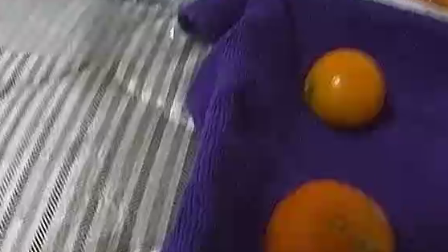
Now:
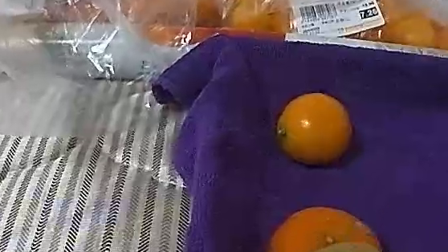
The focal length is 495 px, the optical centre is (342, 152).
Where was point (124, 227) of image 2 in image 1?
[123, 165]
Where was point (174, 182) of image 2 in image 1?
[185, 123]
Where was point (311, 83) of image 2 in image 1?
[348, 38]
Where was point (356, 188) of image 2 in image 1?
[379, 160]
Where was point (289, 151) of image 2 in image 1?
[314, 107]
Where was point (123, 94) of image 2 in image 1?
[148, 18]
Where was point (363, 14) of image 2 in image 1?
out of view
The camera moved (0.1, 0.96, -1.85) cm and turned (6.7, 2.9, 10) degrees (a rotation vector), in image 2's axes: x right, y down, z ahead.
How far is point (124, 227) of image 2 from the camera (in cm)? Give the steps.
Same point in image 1: (123, 165)
Lens distortion: too large to triangulate
Depth by eye ≈ 19.2 cm
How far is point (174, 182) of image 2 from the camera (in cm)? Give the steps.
Same point in image 1: (185, 123)
Lens distortion: too large to triangulate
Depth by eye ≈ 21.7 cm
